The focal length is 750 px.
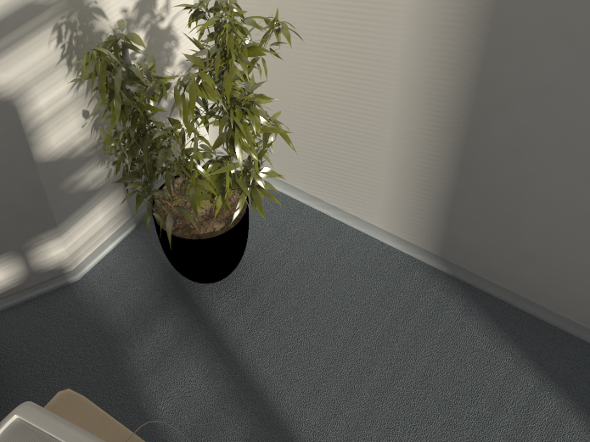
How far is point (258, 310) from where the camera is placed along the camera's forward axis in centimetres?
261

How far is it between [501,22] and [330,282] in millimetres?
1100

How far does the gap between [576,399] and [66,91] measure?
6.02 ft

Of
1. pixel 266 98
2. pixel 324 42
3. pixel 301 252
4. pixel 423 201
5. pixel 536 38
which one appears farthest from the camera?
pixel 301 252

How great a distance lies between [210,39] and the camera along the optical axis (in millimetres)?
2012

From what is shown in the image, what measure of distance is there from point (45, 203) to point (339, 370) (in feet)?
3.61

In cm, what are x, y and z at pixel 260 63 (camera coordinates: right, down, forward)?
(-12, -55, 262)

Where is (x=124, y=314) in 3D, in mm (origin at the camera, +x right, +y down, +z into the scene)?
(-594, 325, 2601)

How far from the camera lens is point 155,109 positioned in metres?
2.19

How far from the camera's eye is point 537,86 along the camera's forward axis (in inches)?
80.9

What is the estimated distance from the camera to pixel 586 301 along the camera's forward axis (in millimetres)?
2463

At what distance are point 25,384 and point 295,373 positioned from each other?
87 centimetres

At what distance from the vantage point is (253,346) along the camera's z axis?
2.52 meters

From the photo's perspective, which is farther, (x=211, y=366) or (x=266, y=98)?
(x=211, y=366)

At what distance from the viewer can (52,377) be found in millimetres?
2434

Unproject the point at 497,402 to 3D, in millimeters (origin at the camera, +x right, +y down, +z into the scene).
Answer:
(621, 557, 2387)

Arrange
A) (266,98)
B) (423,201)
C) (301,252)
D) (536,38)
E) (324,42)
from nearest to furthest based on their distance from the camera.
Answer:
(536,38) < (266,98) < (324,42) < (423,201) < (301,252)

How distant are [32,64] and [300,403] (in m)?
1.31

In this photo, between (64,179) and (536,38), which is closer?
(536,38)

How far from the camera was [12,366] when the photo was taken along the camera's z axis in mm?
2459

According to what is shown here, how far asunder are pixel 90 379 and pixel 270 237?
2.74 ft

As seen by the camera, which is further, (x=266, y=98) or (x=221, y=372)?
(x=221, y=372)

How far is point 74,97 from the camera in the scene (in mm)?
2313
